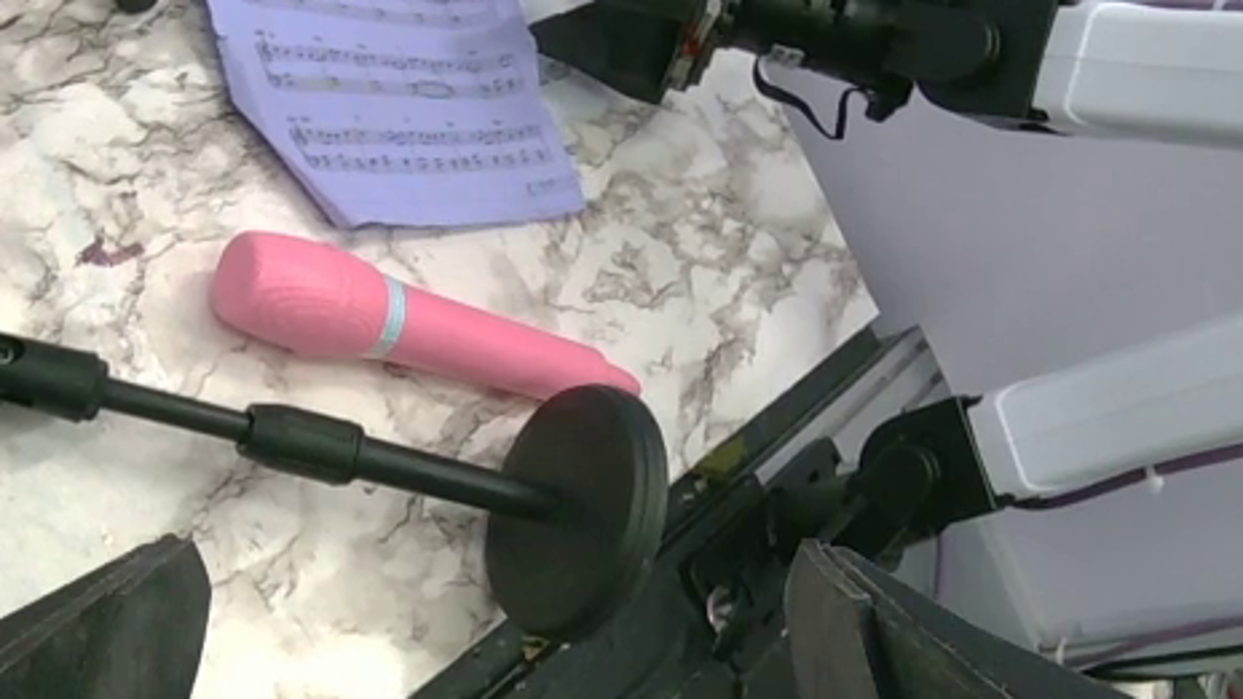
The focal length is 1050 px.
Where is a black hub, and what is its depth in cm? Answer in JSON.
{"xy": [566, 569], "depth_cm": 41.9}
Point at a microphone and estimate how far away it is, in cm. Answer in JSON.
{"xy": [304, 295], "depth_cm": 39.8}
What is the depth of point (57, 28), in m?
0.402
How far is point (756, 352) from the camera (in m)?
0.690
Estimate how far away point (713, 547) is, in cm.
58.8
